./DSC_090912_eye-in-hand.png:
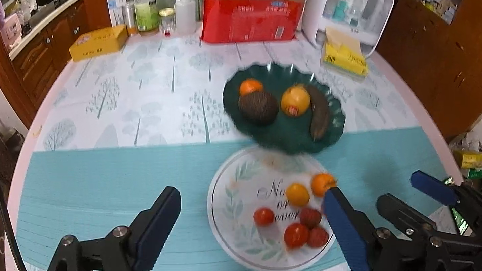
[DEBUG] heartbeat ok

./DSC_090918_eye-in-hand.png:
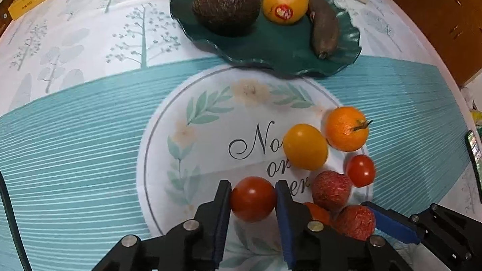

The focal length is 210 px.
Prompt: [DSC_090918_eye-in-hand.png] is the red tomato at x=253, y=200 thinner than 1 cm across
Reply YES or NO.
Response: NO

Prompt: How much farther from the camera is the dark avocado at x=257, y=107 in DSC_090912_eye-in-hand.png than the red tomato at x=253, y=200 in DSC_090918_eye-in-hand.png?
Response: 21.9 cm

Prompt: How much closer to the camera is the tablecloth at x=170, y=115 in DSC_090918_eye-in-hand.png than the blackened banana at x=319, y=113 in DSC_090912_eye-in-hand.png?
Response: 20.7 cm

